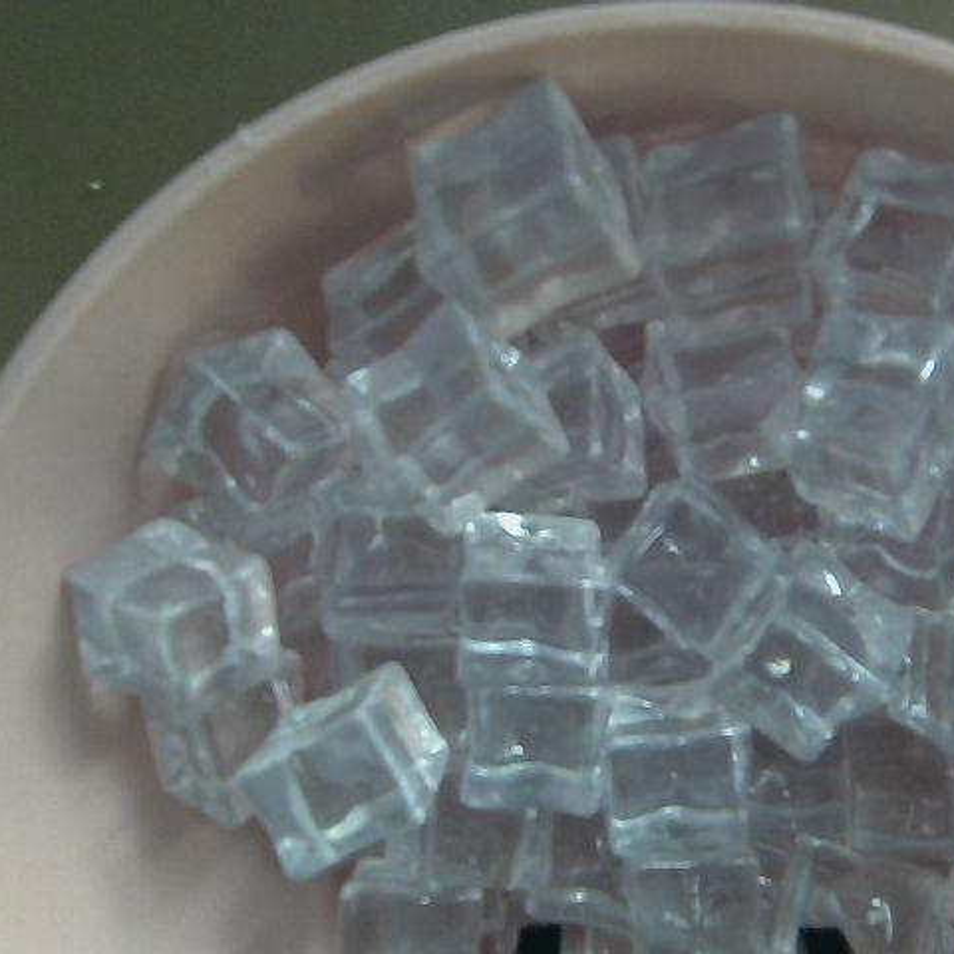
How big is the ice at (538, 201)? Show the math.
Actual size ≈ 2.9 cm
Edge pixels: (417, 262), (611, 165)
Size in pixels = √((611 - 417)² + (262 - 165)²) = 217 px
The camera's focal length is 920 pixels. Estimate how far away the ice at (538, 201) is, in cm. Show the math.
Distance from the camera = focal length · actual size / size in pixels = 920 · 2.9 / 217 = 12.3 cm
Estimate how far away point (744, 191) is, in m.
0.130
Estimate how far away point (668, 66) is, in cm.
11.7
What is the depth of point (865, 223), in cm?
13.2
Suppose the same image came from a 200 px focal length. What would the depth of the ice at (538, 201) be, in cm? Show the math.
Distance from the camera = focal length · actual size / size in pixels = 200 · 2.9 / 217 = 2.7 cm
